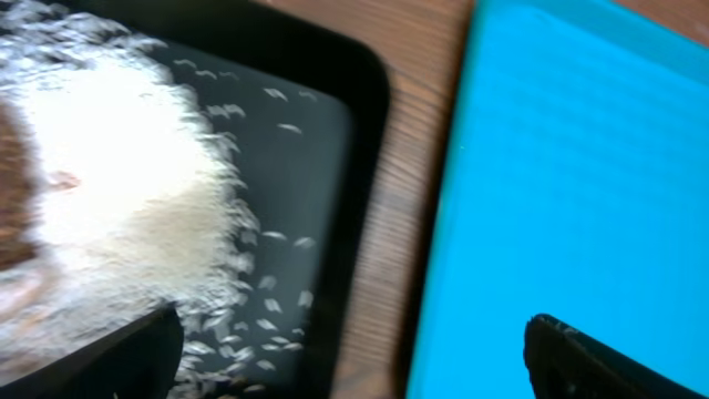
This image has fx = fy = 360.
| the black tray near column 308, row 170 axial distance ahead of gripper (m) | 0.10 |
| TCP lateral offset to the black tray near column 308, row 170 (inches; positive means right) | -1 |
